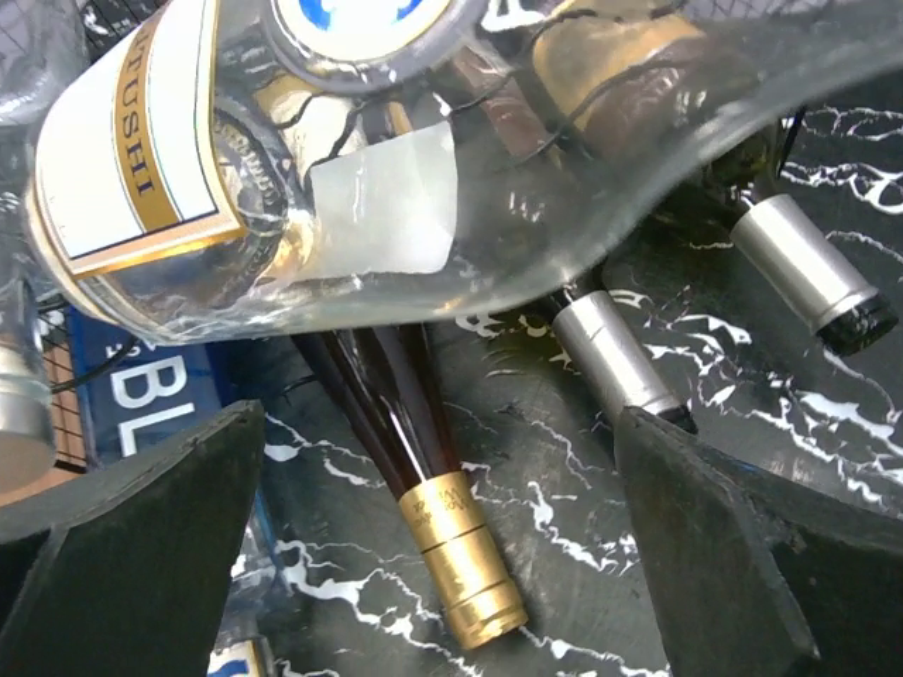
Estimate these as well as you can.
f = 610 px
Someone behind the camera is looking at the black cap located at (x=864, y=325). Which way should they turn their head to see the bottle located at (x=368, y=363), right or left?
left

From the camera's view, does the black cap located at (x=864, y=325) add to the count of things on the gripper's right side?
yes

